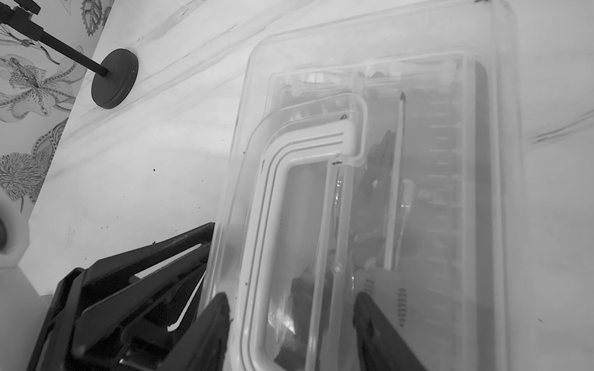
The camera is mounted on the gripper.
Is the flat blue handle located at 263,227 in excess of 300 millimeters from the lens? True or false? False
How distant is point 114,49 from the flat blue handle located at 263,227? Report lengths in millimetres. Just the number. 579
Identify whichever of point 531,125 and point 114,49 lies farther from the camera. point 114,49
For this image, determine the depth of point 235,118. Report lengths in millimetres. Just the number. 318
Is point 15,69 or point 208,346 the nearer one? point 208,346
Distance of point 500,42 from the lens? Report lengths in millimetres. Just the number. 215
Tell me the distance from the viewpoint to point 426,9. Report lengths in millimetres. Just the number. 246
